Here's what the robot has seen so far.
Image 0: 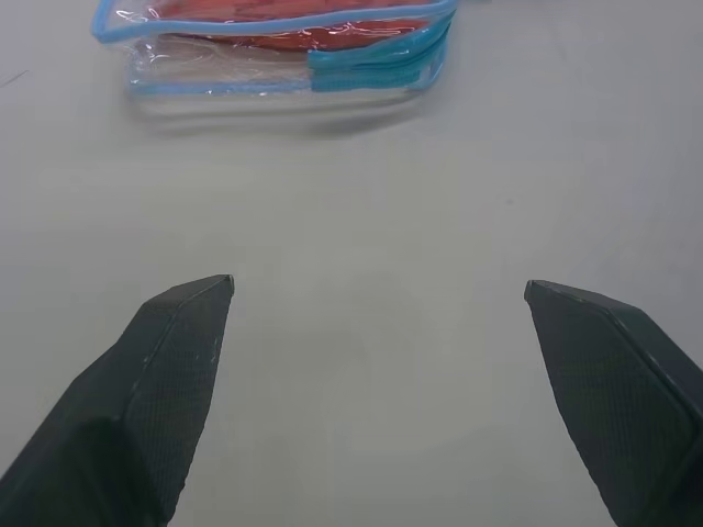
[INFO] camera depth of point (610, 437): 6.9 cm.
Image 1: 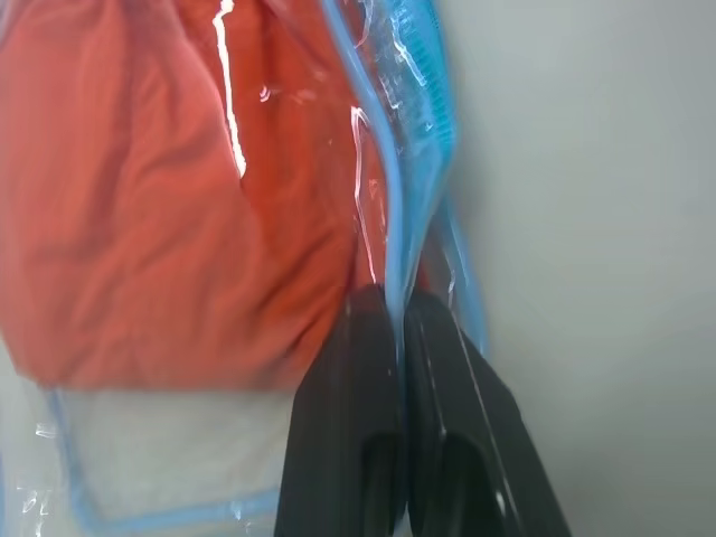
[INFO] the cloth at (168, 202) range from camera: 13.9 cm.
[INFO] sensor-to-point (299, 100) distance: 11.7 cm.
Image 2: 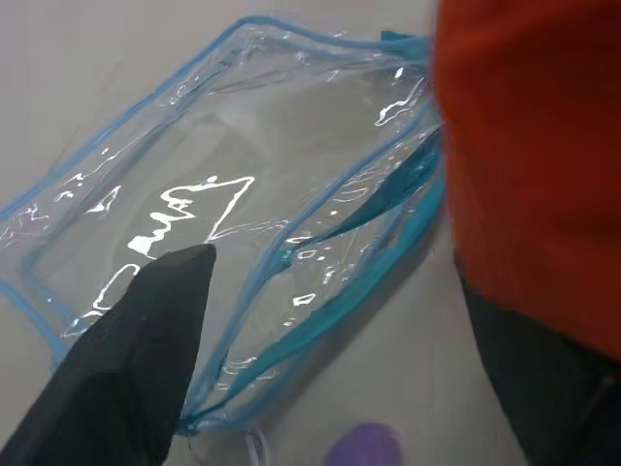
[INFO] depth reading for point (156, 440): 6.6 cm.
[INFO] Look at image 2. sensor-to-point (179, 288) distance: 7.5 cm.
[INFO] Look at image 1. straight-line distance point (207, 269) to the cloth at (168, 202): 2.9 cm.
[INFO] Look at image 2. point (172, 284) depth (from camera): 7.2 cm.
